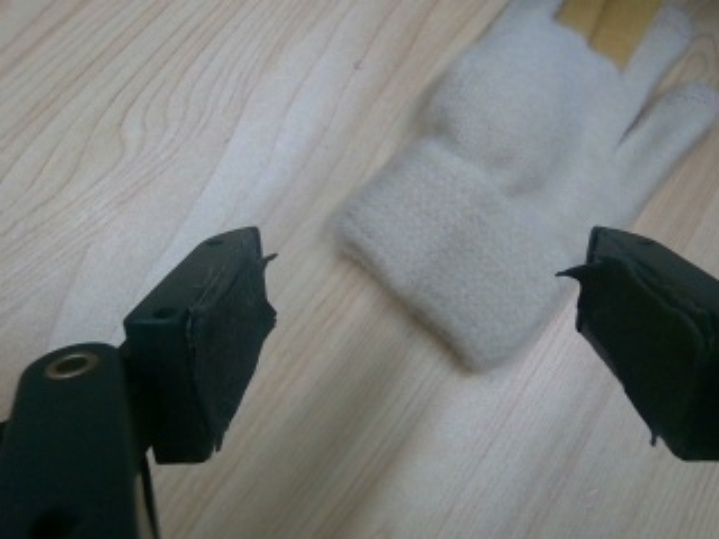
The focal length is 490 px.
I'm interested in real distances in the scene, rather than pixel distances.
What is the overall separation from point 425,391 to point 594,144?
126 mm

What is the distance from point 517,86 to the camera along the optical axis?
0.199 metres

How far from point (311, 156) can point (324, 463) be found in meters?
0.109

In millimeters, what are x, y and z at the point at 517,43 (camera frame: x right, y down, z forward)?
(68, -98, 206)

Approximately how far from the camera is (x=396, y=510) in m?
0.153

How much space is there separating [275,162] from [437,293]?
77 millimetres

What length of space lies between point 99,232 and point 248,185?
52 millimetres

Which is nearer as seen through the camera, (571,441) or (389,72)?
(571,441)

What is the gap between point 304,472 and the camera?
0.154 m

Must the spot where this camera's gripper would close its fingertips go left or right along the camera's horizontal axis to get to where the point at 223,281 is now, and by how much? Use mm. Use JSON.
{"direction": "left", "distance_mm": 35}

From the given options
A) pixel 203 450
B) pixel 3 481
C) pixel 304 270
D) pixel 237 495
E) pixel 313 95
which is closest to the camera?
pixel 3 481

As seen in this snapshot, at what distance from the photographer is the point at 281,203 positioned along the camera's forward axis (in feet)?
0.590

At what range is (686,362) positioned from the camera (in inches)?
2.82

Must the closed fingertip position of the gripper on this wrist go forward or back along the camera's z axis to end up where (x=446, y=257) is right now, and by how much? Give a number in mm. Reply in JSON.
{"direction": "forward", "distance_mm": 69}

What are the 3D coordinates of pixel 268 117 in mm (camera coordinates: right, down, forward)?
(-35, -58, 190)

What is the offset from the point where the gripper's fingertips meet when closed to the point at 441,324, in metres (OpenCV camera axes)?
(0.016, 0.023, 0.059)

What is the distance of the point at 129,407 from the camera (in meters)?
0.065

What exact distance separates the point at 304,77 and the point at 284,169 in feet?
0.138

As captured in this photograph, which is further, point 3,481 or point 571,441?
point 571,441

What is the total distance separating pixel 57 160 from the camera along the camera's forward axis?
0.582 feet

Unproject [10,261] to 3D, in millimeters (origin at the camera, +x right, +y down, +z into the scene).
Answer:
(-113, -3, 165)

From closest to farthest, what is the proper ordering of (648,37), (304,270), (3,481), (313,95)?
(3,481)
(304,270)
(313,95)
(648,37)

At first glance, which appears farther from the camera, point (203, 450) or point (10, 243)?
point (10, 243)

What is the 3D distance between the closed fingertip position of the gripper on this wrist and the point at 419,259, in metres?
0.070

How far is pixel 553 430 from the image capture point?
164mm

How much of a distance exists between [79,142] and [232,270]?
0.127m

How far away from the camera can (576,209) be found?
188 millimetres
